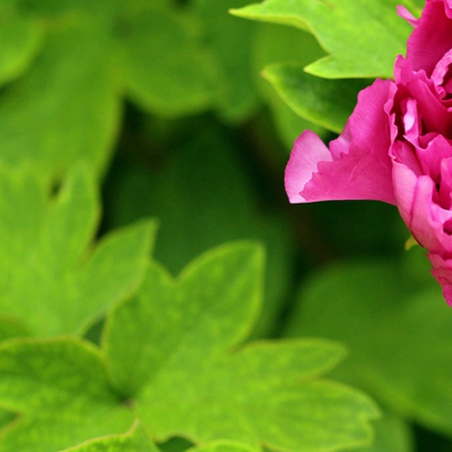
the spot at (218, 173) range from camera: 69.3 cm
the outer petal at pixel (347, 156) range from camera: 41.2 cm
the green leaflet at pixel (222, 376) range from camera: 51.3 cm
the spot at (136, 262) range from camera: 52.9 cm
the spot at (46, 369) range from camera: 49.7 cm
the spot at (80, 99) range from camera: 62.1 cm
